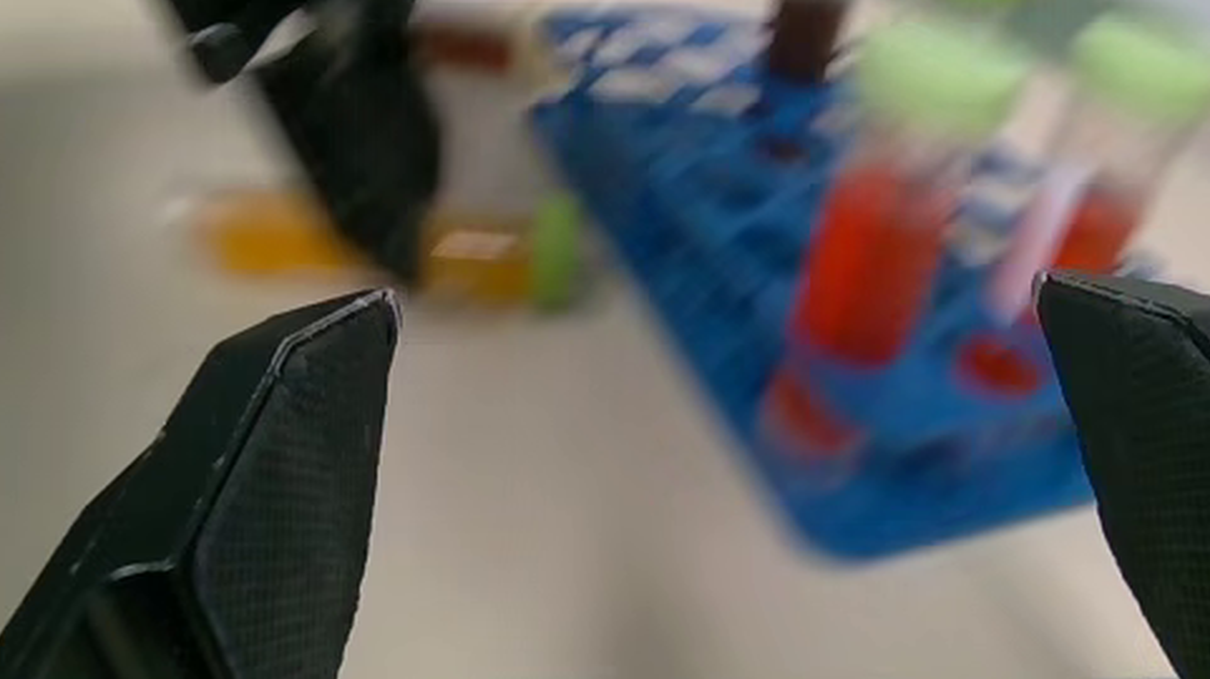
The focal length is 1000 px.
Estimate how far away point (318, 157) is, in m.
0.251
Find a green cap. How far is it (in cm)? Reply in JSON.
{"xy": [932, 76], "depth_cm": 19.2}
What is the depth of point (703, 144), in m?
0.325
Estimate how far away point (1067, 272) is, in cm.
9.9
